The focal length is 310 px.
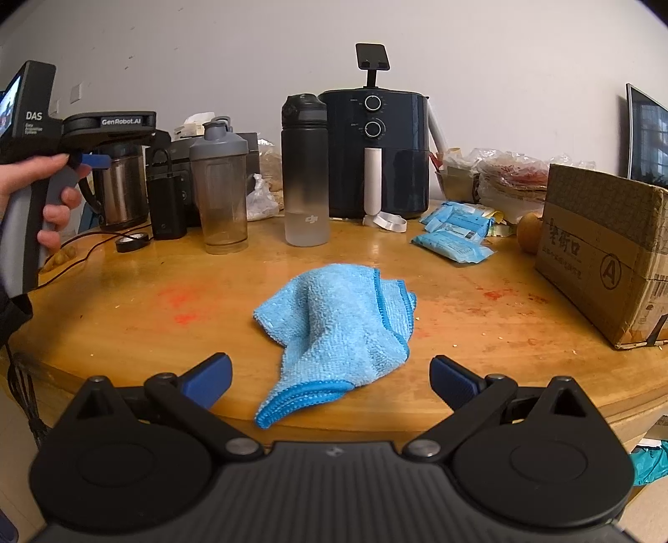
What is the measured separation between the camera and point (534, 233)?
0.449m

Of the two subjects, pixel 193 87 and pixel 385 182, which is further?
pixel 193 87

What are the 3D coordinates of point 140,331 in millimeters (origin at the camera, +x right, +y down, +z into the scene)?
(-193, 50, 271)

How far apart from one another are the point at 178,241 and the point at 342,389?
51.3 centimetres

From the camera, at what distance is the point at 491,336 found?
0.265 metres

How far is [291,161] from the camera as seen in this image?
45.3cm

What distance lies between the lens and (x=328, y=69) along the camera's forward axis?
2.944 feet

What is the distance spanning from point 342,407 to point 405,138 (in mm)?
578

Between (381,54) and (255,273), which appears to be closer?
(255,273)

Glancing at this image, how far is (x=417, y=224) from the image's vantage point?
645 mm

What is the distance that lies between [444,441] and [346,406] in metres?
0.145

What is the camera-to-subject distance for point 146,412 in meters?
0.078

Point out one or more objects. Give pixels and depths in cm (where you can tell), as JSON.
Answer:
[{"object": "air fryer", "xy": [375, 154], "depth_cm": 55.6}, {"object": "crumpled blue cloth", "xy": [338, 321], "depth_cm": 19.2}, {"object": "cardboard box", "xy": [601, 255]}]

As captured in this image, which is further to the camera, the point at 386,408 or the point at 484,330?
the point at 484,330

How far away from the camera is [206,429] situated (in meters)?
0.065

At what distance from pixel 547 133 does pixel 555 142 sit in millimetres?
49

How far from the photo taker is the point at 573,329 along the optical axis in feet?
0.860

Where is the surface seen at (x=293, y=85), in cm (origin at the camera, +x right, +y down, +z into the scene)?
(-13.0, -69.2, 93.6)
